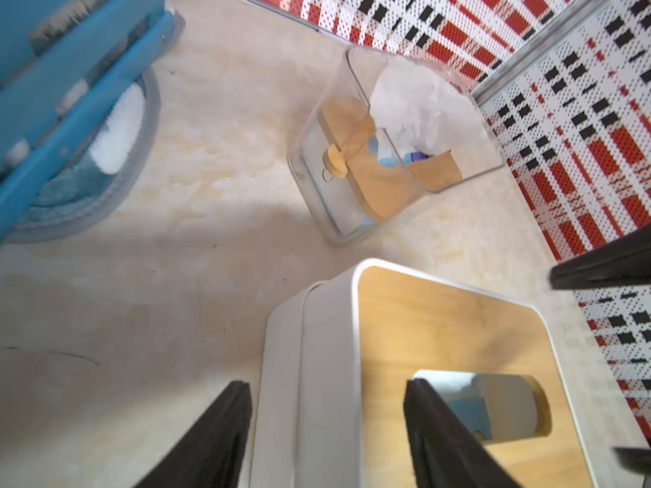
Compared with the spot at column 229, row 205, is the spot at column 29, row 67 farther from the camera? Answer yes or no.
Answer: no
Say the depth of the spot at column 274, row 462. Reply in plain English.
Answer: I'd say 142 millimetres.
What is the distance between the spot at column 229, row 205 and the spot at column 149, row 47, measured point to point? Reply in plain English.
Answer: Just about 124 millimetres.
